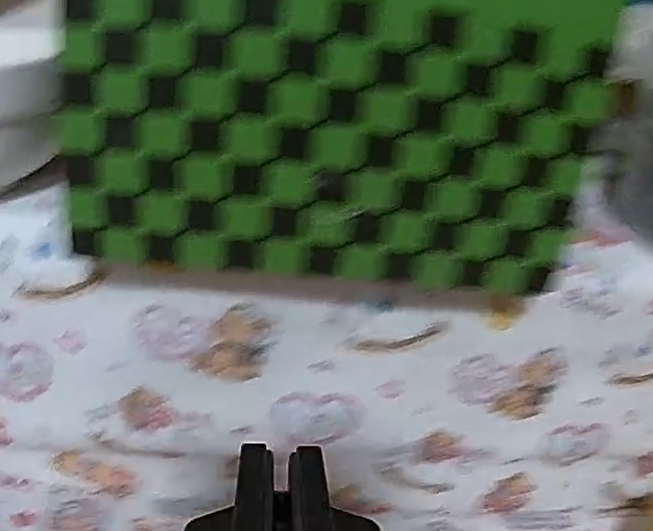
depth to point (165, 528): 258 mm
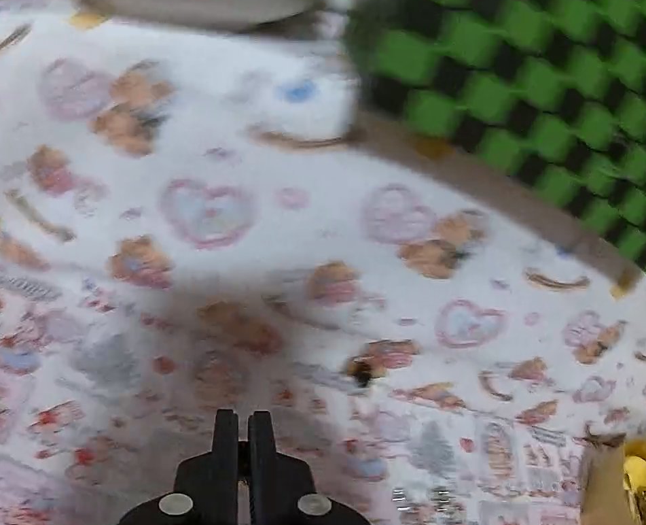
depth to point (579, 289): 180 mm
